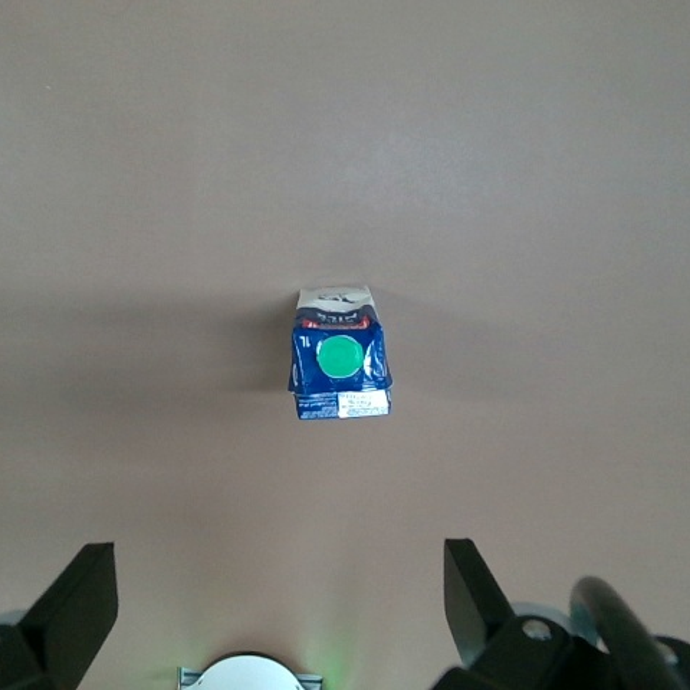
Is the green cap positioned less than 18 inches from the arm's fingertips? Reply YES or NO.
Answer:
YES.
